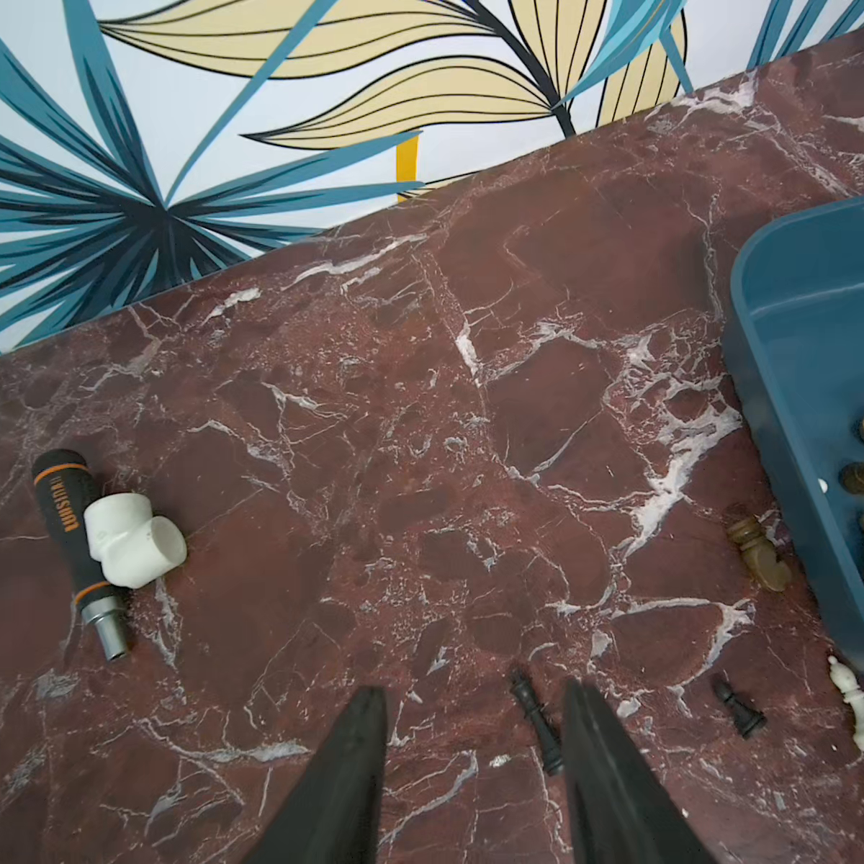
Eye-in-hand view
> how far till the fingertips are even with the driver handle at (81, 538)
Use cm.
19.7 cm
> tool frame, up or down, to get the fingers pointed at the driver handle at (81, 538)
down
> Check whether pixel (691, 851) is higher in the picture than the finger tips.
no
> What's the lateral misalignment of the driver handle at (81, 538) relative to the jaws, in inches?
10.4 in to the left
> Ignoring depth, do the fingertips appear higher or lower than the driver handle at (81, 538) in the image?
lower
